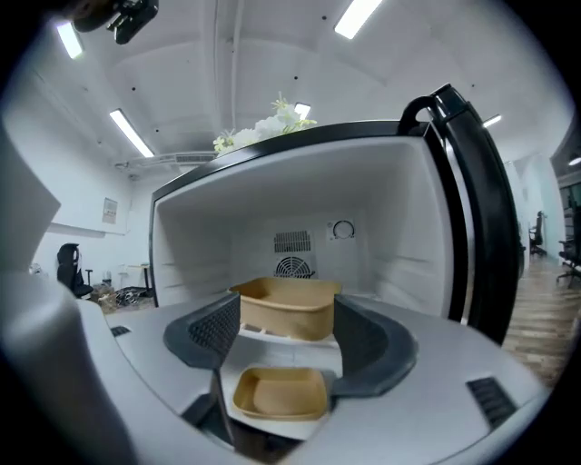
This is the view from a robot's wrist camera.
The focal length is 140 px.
**Question:** what is distance of the surface at (x=176, y=283) to the camera
Answer in centimeters. Round it.
**Answer:** The depth is 20 cm.

**Question:** From the camera's point of view, which is nearer: the surface at (x=168, y=237) or the surface at (x=261, y=143)?
**Answer:** The surface at (x=261, y=143), I think.

**Question:** What's the camera depth reading for the surface at (x=314, y=339) (centimeters)? Round it.
**Answer:** Its depth is about 13 cm.

**Question:** the surface at (x=330, y=272) or the surface at (x=299, y=337) nearer to camera
**Answer:** That would be the surface at (x=299, y=337).

**Question:** distance from camera to the surface at (x=294, y=245) (centimeters)? Round it.
**Answer:** I'd estimate 32 cm.

**Question:** Taking depth into account, what's the distance between the surface at (x=330, y=272) and the surface at (x=176, y=283) (centimeters)? Round it.
**Answer:** That's roughly 32 cm.

**Question:** Quick check: how far is the surface at (x=299, y=337) from the surface at (x=168, y=237) (centimeters)? Round it.
**Answer:** roughly 26 cm

